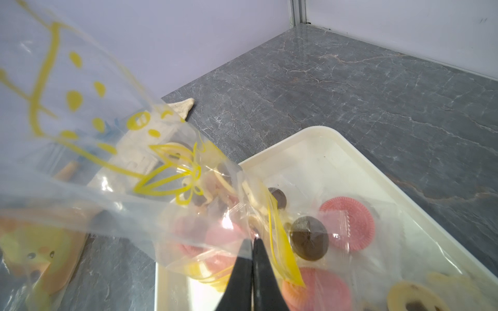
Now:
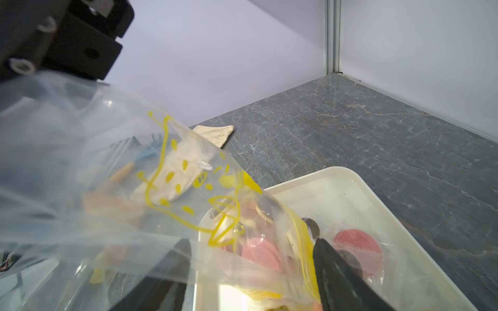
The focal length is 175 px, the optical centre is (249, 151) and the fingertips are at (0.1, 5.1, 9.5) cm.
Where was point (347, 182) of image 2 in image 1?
[326, 142]
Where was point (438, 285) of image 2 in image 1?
[436, 242]
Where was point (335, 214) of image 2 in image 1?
[316, 183]
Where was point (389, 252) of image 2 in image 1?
[381, 216]
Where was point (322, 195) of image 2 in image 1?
[300, 162]
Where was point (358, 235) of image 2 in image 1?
[344, 203]
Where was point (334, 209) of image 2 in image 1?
[314, 176]
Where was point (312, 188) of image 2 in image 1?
[288, 156]
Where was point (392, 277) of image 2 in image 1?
[388, 243]
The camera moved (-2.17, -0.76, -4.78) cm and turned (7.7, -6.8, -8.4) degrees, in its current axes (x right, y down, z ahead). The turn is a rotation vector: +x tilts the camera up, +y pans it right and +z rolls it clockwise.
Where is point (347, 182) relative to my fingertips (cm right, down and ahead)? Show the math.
Same point in image 1: (326, 142)
Lens distortion: small
Without the rotation = (326, 142) rotated by (-7.7, 6.8, 8.4) degrees = (352, 179)
Parallax in x = 352 − 347 = 5 px, too small to triangulate
Depth ≈ 24.4 cm
Right of the camera ≈ 13.6 cm
Down from the camera ≈ 4.0 cm
Offset = (right, down, depth) − fingertips = (13.6, 4.0, 24.4) − (0.1, 5.1, 9.5) = (13.5, -1.1, 14.9) cm
Would the fingertips close on that exact spot? no
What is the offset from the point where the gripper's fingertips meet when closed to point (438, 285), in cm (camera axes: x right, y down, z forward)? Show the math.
Same point in image 1: (436, 242)
Lens distortion: small
Without the rotation = (436, 242) rotated by (-7.7, 6.8, 8.4) degrees = (490, 329)
Parallax in x = 490 − 438 = 52 px
Pixels from centre = 490 − 249 = 241 px
Depth = (focal length × move right − pixels from centre × move ahead) ÷ parallax = (175 × (-2.17) − 241 × (-4.78)) ÷ 52 = (-379.75 − (-1151.98)) ÷ 52 = 772.23 ÷ 52 = 14.9 cm
Right of the camera ≈ 16.1 cm
Down from the camera ≈ 10.8 cm
Offset = (right, down, depth) − fingertips = (16.1, 10.8, 14.9) − (0.1, 5.1, 9.5) = (16.0, 5.7, 5.4) cm
Would the fingertips close on that exact spot? no
